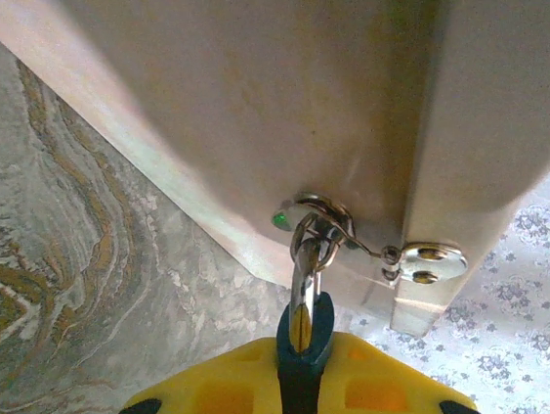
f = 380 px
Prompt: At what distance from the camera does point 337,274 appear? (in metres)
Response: Roughly 0.120 metres.

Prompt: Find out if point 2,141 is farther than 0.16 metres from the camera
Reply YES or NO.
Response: NO.

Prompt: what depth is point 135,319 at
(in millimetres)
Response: Roughly 119 millimetres.

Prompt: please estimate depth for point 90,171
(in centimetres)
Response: Roughly 9.1 centimetres.

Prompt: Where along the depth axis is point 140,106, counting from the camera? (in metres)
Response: Roughly 0.074 metres.

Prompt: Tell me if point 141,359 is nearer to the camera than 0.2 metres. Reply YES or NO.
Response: YES.

